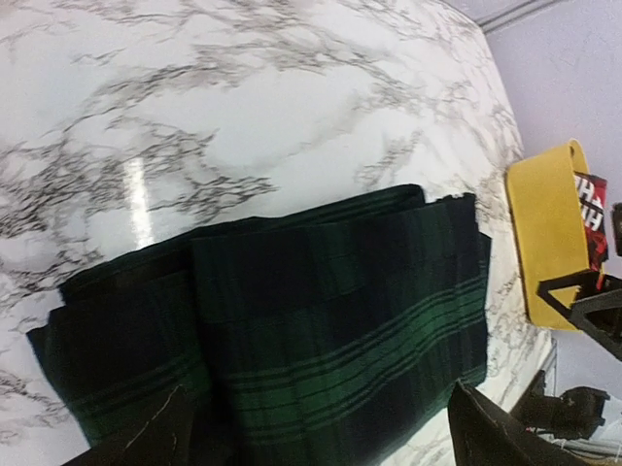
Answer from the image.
For this image, determine the depth of the point at (380,74). Give it in cm. Use a full sentence.

The camera depth at the point at (380,74) is 30.7 cm.

Depth reading at the point at (130,223)? Give it in cm. Use a full sentence.

The point at (130,223) sits 16.8 cm from the camera.

How far off is the point at (520,416) from whoever took this picture? Give it in cm. Use a full sentence.

Looking through the camera, the point at (520,416) is about 43.2 cm away.

How far back from the lens is the point at (165,51)? Give it in cm. Use a full sentence.

Along the camera's viewing axis, the point at (165,51) is 18.5 cm out.

